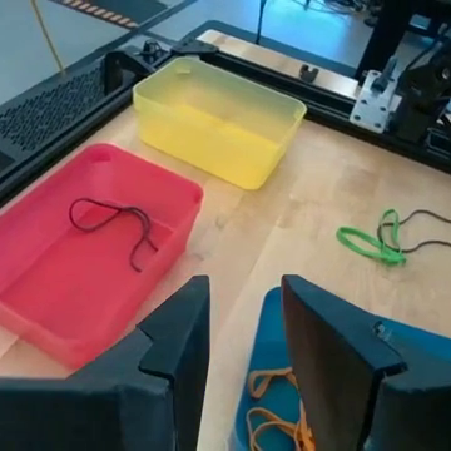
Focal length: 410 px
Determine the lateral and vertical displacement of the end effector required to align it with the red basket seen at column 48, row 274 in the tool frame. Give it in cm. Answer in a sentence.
Move the gripper 15.6 cm to the left and 10.8 cm down.
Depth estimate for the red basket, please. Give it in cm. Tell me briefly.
Depth: 36.5 cm.
